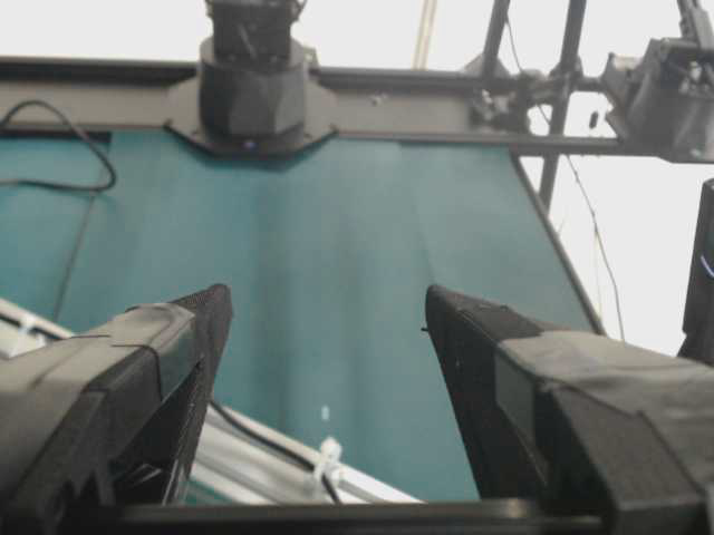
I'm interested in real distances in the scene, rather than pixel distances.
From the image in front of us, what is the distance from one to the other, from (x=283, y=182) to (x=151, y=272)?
0.190 meters

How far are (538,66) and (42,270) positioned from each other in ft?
2.216

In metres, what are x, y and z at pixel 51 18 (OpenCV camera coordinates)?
(-0.496, -0.415, 1.200)

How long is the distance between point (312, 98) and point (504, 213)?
0.942ft

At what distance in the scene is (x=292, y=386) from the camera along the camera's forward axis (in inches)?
21.77

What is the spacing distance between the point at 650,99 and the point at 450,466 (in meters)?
0.564

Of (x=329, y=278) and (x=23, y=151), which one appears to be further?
(x=23, y=151)

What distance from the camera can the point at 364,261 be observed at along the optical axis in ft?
2.206

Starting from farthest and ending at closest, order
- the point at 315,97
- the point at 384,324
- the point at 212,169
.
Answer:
the point at 315,97
the point at 212,169
the point at 384,324

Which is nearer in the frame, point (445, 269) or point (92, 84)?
point (445, 269)

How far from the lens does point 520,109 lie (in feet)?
3.021

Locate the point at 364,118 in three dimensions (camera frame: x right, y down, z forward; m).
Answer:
(0.025, -0.179, 0.882)

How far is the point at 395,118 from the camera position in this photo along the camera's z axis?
0.889 metres

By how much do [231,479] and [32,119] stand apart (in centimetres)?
54.5

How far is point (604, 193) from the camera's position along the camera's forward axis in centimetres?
80.5

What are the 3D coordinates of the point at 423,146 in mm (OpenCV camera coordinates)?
(94, -138, 842)

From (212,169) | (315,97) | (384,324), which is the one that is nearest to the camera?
(384,324)

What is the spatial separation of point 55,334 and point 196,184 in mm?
255

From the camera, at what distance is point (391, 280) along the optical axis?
2.152 ft

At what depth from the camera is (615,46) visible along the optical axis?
40.86 inches

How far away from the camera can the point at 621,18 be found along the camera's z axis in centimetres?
102.7

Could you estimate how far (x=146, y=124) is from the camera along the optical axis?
0.824 metres

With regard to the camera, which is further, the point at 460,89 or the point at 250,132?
the point at 460,89
